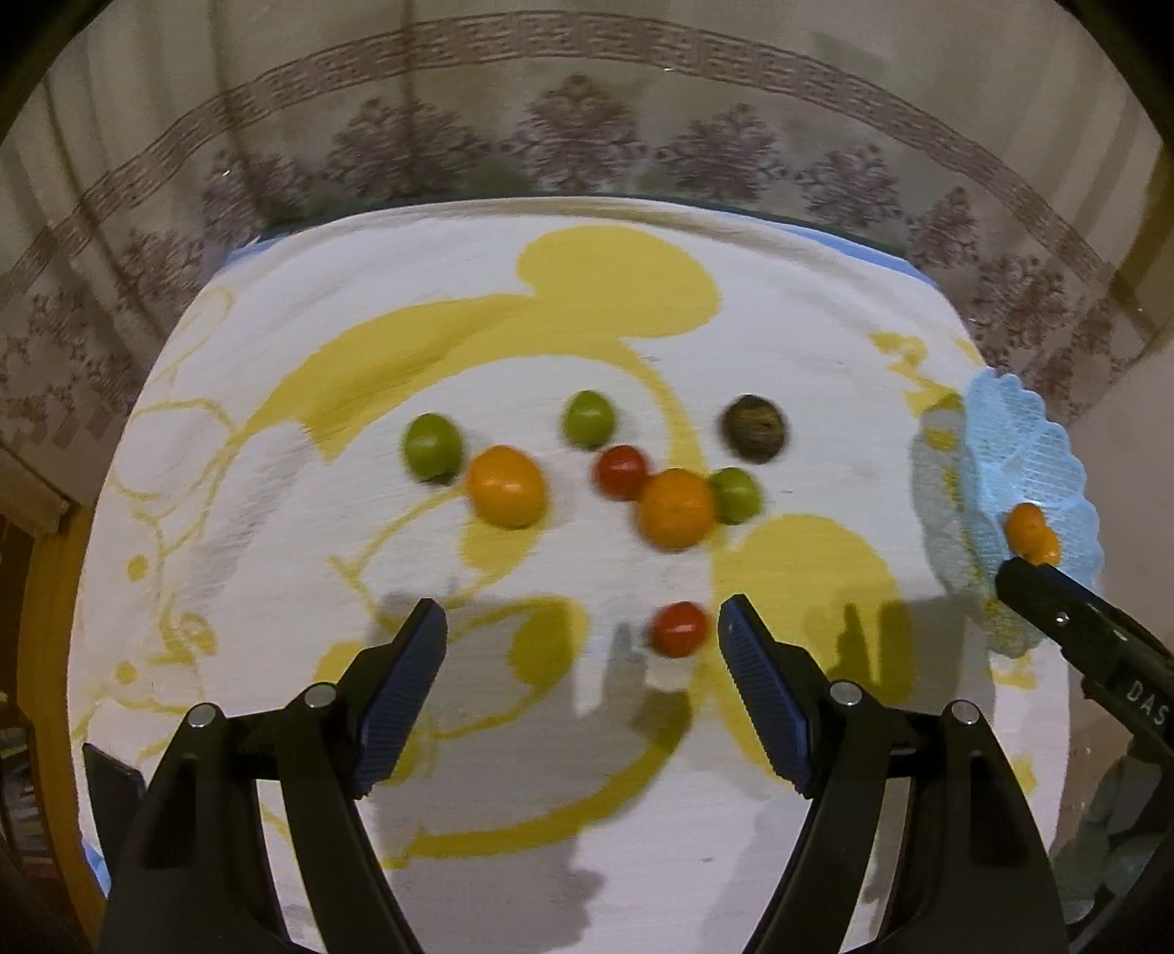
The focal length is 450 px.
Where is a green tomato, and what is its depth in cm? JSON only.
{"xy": [588, 419], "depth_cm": 23.3}
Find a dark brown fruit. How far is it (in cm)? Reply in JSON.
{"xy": [752, 422], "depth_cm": 24.0}
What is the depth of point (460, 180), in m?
0.37
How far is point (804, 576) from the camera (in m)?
0.22
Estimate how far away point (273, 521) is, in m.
0.21
